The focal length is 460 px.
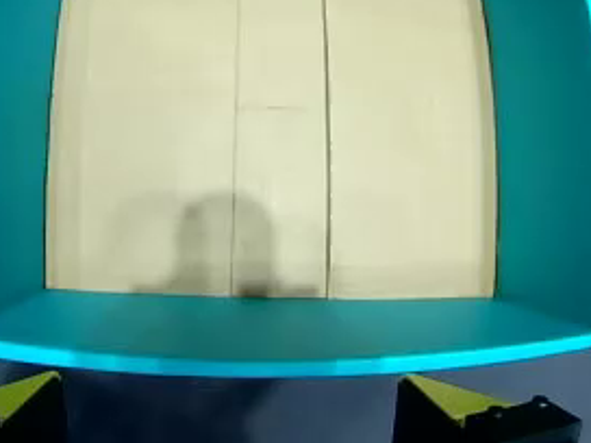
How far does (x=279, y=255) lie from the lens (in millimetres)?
330

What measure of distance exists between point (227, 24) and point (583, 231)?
286 mm

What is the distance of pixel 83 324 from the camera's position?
227 mm

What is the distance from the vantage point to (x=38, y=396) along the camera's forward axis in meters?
0.082

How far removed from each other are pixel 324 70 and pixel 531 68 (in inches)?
6.18

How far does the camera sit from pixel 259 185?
12.88 inches

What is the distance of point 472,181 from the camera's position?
1.146 feet

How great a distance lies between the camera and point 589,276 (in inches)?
9.38

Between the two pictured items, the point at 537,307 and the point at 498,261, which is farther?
the point at 498,261

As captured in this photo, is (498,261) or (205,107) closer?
(205,107)

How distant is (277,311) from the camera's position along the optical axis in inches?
11.39

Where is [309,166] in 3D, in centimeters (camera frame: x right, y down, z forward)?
(1.0, -4.0, 33.2)

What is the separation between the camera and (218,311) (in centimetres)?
28.2

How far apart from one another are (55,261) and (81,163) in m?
0.076

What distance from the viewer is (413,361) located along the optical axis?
20.6 centimetres

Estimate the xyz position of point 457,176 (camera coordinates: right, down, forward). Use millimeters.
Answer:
(128, -35, 347)

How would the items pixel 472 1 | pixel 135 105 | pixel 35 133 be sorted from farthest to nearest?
pixel 472 1 → pixel 135 105 → pixel 35 133

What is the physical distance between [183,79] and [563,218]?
0.282 metres

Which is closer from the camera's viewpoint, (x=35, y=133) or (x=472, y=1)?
(x=35, y=133)

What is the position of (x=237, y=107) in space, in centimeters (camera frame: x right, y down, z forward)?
(-4.1, -8.2, 32.4)

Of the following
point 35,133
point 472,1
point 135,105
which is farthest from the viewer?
point 472,1

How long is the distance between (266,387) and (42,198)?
0.222m

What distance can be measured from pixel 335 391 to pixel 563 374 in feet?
0.769
